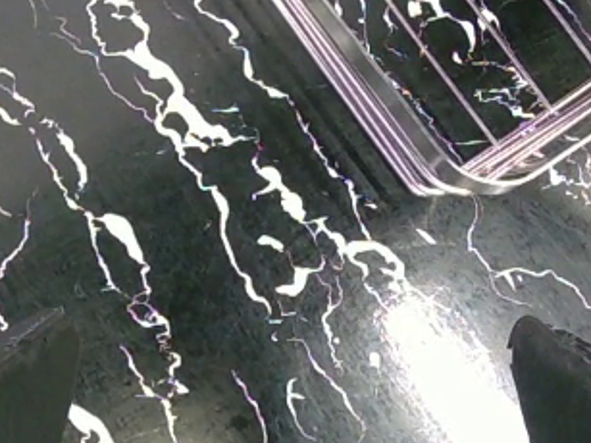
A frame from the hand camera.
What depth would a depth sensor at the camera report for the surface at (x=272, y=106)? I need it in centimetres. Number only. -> 34.2
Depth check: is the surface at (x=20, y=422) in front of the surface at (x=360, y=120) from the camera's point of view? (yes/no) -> yes
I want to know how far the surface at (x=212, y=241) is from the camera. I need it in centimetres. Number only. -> 33.1
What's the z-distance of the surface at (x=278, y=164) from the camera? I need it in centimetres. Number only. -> 33.8
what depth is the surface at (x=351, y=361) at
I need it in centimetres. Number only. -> 32.6
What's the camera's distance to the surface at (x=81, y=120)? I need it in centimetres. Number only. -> 33.6
